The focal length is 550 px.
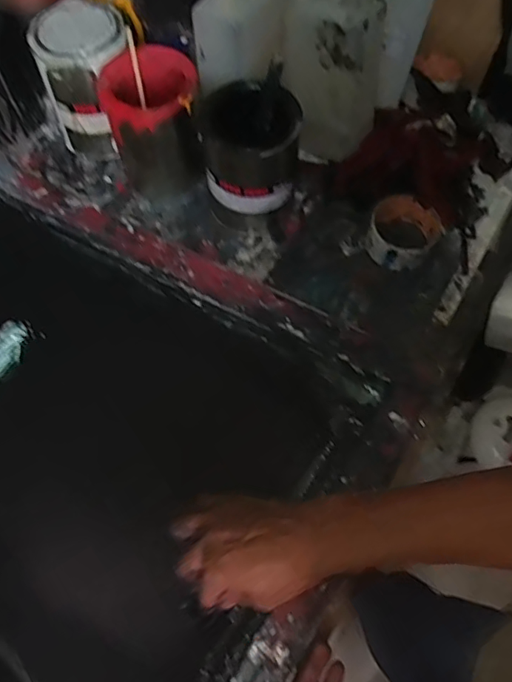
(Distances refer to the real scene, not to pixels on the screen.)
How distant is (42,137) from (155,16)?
0.218m

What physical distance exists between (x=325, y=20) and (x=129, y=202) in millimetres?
305

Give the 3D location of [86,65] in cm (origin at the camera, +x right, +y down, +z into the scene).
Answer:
(-18.6, -30.2, 59.7)

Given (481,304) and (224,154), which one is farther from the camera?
(481,304)

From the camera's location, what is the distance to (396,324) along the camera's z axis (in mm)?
614

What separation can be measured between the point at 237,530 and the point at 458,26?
2.193ft

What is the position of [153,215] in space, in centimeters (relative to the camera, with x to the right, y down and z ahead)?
(-12.8, -15.7, 68.1)

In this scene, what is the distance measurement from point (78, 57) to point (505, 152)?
1.732ft

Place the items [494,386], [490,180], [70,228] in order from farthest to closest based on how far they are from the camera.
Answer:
[494,386], [490,180], [70,228]

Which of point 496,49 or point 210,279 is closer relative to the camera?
point 210,279

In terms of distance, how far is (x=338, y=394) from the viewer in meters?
0.539

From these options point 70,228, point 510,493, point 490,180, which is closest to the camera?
point 510,493

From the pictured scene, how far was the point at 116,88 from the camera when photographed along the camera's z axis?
602mm

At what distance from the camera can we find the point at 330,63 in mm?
587

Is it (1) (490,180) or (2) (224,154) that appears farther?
(1) (490,180)

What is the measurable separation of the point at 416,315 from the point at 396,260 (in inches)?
2.76

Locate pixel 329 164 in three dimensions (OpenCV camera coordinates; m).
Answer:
(0.095, -0.227, 0.702)

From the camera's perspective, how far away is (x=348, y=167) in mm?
689

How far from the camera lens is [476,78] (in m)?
0.723

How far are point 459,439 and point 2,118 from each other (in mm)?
717

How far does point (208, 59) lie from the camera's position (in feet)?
1.944

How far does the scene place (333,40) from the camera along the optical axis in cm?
56.2

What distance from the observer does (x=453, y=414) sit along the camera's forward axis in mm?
710
